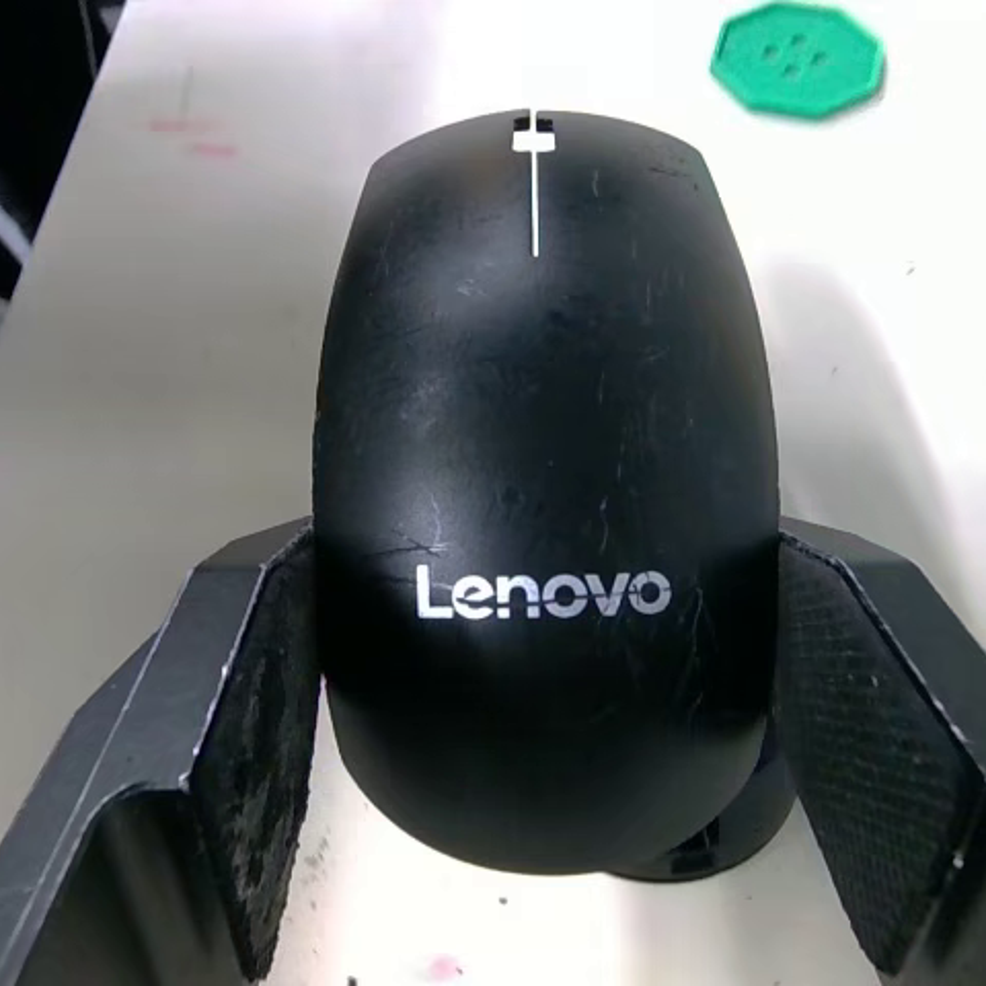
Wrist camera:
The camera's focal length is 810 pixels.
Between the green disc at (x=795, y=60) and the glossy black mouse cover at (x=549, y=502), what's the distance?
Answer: Somewhere around 21.6 cm.
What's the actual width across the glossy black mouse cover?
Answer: Looks like 5.3 cm.
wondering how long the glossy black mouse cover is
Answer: It's 9.3 cm long.
